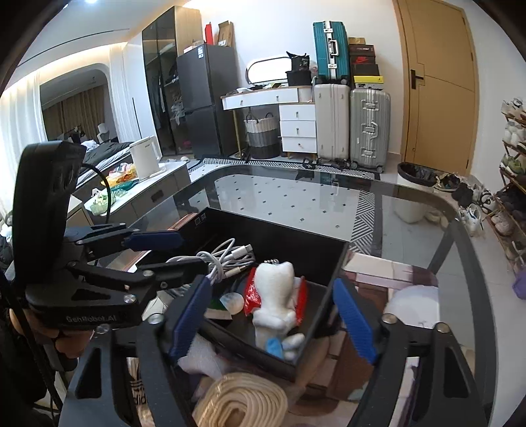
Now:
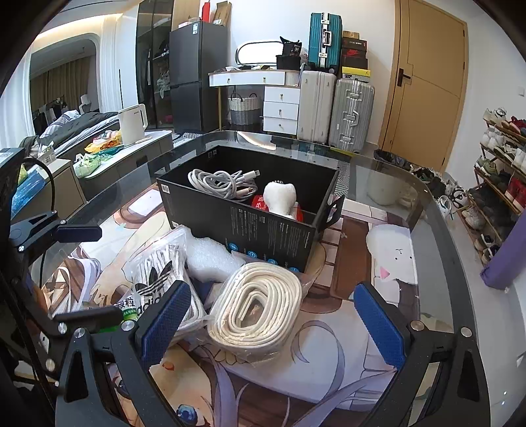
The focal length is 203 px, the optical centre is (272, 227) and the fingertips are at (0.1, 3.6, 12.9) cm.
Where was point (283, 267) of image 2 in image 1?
[268, 377]
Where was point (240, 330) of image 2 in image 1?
out of view
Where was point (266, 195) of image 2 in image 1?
[256, 283]
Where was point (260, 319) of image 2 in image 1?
out of view
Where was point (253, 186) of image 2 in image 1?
[245, 262]
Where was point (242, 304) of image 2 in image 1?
[221, 415]
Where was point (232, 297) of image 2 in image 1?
[210, 410]
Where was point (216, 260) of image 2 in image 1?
[200, 360]
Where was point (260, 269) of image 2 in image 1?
[241, 383]
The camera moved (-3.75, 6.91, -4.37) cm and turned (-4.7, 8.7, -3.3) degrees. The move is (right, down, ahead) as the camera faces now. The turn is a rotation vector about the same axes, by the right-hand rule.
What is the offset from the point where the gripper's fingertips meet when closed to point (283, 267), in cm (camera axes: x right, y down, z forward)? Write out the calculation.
Match in image 1: (268, 377)
Lens distortion: too large to triangulate
Depth by eye ≈ 18.0 cm
Right of the camera = (x − centre x) × depth ÷ focal length = (283 − 272) × 18.0 ÷ 203 = 1.0 cm
Down from the camera = (y − centre y) × depth ÷ focal length = (267 − 227) × 18.0 ÷ 203 = 3.5 cm
From the fingertips = (right, down, depth) − fingertips = (1.0, 3.5, 18.0) − (0.1, 3.6, 12.9) = (0.9, -0.1, 5.1) cm
Between the fingers? no
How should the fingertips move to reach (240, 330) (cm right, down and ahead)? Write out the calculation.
Match in image 1: out of view, so can't triangulate
Depth by eye ≈ 12.9 cm
Right of the camera ≈ -2.3 cm
Down from the camera ≈ 7.3 cm
From the fingertips = (right, down, depth) − fingertips = (-2.3, 7.3, 12.9) − (0.1, 3.6, 12.9) = (-2.4, 3.7, 0.0) cm
Between the fingers? no
